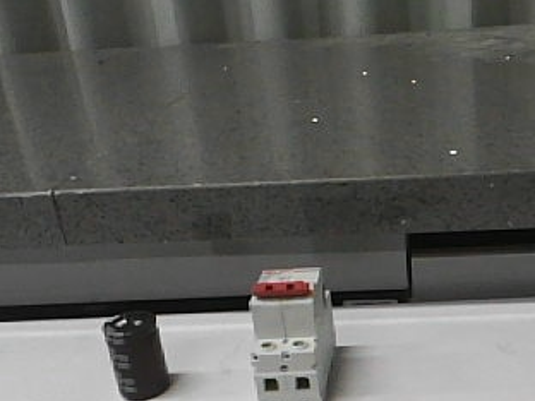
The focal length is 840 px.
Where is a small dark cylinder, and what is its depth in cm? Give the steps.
Pixel: (132, 338)
Edge pixels: (126, 312), (146, 397)
Apparent size = √((146 - 126)² + (397 - 312)²) = 87 px
Physical size ≈ 5.2 cm
Depth = focal length · physical size / apparent size = 840 · 5.2 / 87 = 50.2 cm
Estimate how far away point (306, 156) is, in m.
0.587
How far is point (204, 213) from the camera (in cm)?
54.3
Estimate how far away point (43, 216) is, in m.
0.553
